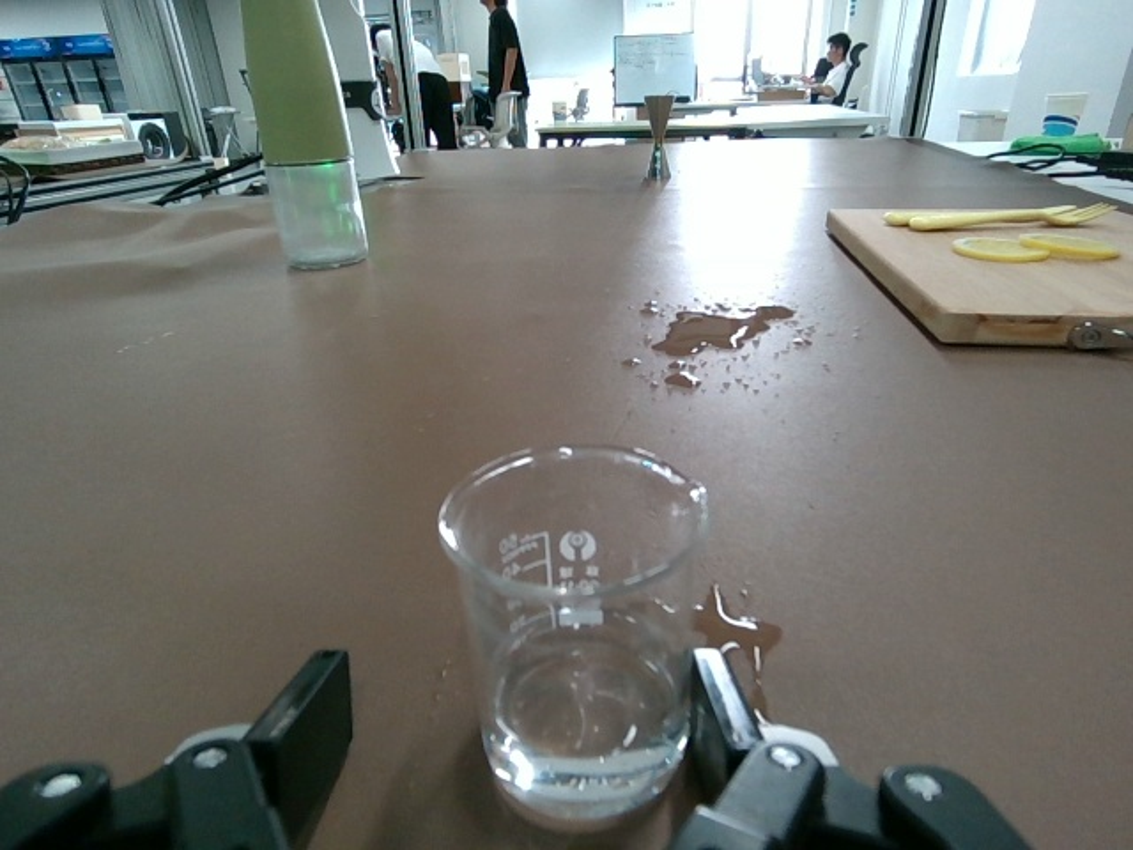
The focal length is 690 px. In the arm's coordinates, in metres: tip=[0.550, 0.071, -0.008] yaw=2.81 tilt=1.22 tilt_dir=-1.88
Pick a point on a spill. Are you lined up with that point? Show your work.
Spill: at (749, 638)
Spot straight below the gripper: (526, 677)
Offset right in the image ≈ 0.057 m
Offset up in the image ≈ 0.012 m
Image right, in the arm's axes = (cos(yaw), sin(yaw)) = (cos(2.81), sin(2.81)) = (-0.946, 0.326)
Image up, in the arm's axes = (-sin(yaw), cos(yaw)) = (-0.326, -0.946)
Move = offset right × image right + offset up × image up = 0.057 × (-0.946, 0.326) + 0.012 × (-0.326, -0.946) = (-0.058, 0.007) m
Goal = tip + move = (0.550, 0.071) + (-0.058, 0.007) = (0.492, 0.078) m
Distance to move = √((-0.058)² + 0.007²) = 0.058 m
Lined up (within 0.02 m)? 0.058 ≥ 0.02, so no
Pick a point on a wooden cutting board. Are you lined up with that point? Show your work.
Wooden cutting board: at (969, 301)
Spot straight below the gripper: (526, 677)
Offset right in the image ≈ 0.226 m
Offset up in the image ≈ 0.232 m
Image right, in the arm's axes = (cos(yaw), sin(yaw)) = (cos(2.81), sin(2.81)) = (-0.946, 0.326)
Image up, in the arm's axes = (-sin(yaw), cos(yaw)) = (-0.326, -0.946)
Move = offset right × image right + offset up × image up = 0.226 × (-0.946, 0.326) + 0.232 × (-0.326, -0.946) = (-0.289, -0.146) m
Goal = tip + move = (0.550, 0.071) + (-0.289, -0.146) = (0.261, -0.075) m
Distance to move = √((-0.289)² + (-0.146)²) = 0.324 m
Lined up (within 0.02 m)? 0.324 ≥ 0.02, so no
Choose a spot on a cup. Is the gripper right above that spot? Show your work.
Cup: at (572, 540)
Spot straight below the gripper: (526, 677)
Offset right in the image ≈ 0.013 m
Offset up in the image ≈ 0.039 m
Image right, in the arm's axes = (cos(yaw), sin(yaw)) = (cos(2.81), sin(2.81)) = (-0.946, 0.326)
Image up, in the arm's axes = (-sin(yaw), cos(yaw)) = (-0.326, -0.946)
Move = offset right × image right + offset up × image up = 0.013 × (-0.946, 0.326) + 0.039 × (-0.326, -0.946) = (-0.025, -0.033) m
Goal = tip + move = (0.550, 0.071) + (-0.025, -0.033) = (0.525, 0.038) m
Distance to move = √((-0.025)² + (-0.033)²) = 0.041 m
Lined up (within 0.02 m)? 0.041 ≥ 0.02, so no
